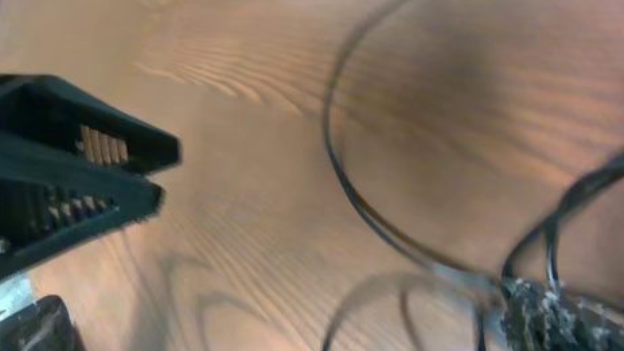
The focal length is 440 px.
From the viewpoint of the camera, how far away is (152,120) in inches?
26.92

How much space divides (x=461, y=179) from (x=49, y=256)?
251 millimetres

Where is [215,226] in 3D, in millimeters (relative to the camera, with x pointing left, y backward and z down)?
(104, -465, 55)

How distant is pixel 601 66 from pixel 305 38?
0.297 meters

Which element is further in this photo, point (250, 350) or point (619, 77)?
point (250, 350)

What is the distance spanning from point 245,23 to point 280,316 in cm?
41.7

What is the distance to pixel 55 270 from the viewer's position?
70.8cm

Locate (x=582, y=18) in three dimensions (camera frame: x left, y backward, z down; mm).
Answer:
(-175, -296, -102)

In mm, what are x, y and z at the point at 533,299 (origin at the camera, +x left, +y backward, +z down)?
(-43, -89, 24)

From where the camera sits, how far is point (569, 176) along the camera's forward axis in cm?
26.4

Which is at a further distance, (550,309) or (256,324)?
(256,324)

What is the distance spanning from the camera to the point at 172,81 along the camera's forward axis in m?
0.691

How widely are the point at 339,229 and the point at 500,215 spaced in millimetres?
123

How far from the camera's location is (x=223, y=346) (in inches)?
15.27

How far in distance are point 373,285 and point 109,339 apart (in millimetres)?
372

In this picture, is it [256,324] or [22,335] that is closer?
[22,335]

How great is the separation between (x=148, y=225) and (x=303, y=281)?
0.957 feet

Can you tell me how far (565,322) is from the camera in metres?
0.079

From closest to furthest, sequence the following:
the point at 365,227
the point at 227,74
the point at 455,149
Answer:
the point at 455,149 < the point at 365,227 < the point at 227,74

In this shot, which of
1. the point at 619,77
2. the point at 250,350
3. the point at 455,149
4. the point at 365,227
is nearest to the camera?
the point at 619,77

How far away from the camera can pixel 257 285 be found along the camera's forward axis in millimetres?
390

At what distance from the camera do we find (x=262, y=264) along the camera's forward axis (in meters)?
0.396

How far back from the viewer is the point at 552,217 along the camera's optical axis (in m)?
0.261
